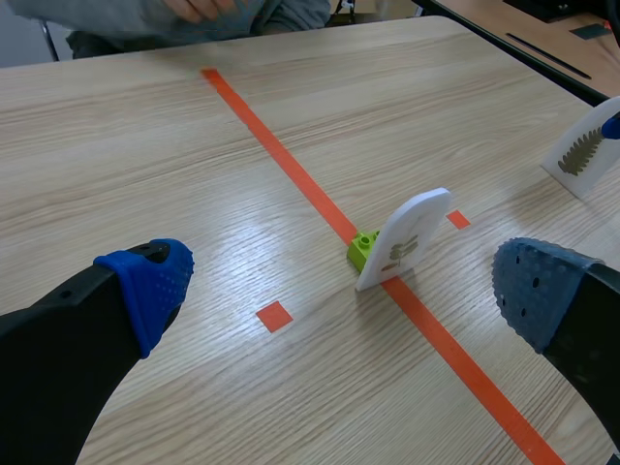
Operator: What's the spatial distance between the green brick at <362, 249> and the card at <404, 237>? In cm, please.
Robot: about 4.1 centimeters
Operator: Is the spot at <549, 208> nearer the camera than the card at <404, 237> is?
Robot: no
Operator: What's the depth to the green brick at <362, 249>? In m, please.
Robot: about 0.306 meters
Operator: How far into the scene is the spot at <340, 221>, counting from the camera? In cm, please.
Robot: about 34.9 centimeters
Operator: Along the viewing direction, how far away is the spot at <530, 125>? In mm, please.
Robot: about 524 millimeters
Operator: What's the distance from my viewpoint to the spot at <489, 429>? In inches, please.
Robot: about 10.1 inches
